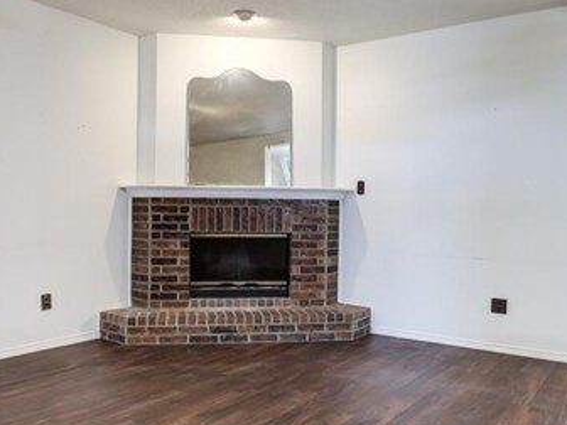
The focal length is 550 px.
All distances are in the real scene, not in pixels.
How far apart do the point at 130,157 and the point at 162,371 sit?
193 cm

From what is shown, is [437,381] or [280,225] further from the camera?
[280,225]

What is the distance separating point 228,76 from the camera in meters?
4.62

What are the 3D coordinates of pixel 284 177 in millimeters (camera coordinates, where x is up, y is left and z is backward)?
(295, 0, -4679)

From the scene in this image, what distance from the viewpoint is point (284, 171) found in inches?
184

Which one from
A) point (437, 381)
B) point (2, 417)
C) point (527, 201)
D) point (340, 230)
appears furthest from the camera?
point (340, 230)

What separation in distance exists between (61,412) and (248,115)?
2.78 m

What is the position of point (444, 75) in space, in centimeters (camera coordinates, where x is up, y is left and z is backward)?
(108, -126, -440)

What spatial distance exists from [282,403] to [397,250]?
2.03m

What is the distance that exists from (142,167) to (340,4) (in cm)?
206

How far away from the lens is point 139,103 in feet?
15.2

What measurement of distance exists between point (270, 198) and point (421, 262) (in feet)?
4.32

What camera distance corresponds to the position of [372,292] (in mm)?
4700

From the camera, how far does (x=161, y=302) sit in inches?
173

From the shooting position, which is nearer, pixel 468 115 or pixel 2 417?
pixel 2 417

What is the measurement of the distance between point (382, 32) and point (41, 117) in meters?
2.73

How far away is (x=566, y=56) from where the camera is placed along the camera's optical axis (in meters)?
3.94

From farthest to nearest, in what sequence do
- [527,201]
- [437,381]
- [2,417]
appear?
1. [527,201]
2. [437,381]
3. [2,417]

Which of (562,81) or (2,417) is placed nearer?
(2,417)

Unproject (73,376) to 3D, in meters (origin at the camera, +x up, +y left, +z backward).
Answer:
(-1.01, 1.29, -3.30)

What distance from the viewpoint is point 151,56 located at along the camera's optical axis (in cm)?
454

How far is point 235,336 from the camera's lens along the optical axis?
4.25 m

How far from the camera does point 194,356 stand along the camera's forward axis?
384 centimetres
